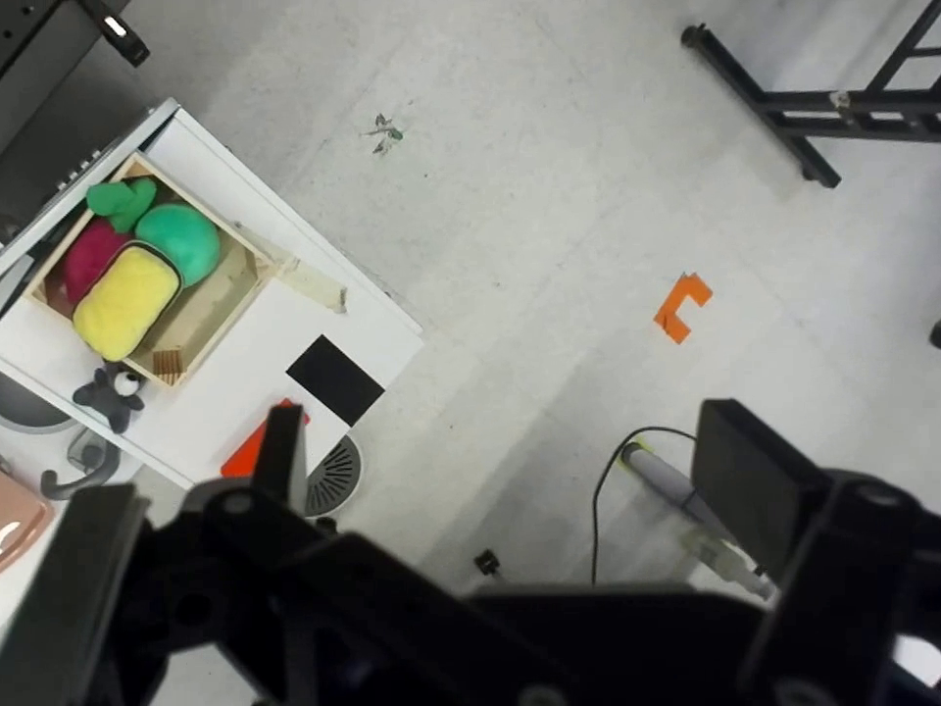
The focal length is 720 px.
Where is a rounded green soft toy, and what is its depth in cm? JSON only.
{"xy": [173, 226], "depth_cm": 51.9}
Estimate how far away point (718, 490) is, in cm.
15.1
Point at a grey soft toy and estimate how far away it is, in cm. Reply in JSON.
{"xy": [107, 393], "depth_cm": 57.9}
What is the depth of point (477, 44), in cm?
140.6
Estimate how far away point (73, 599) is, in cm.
9.2
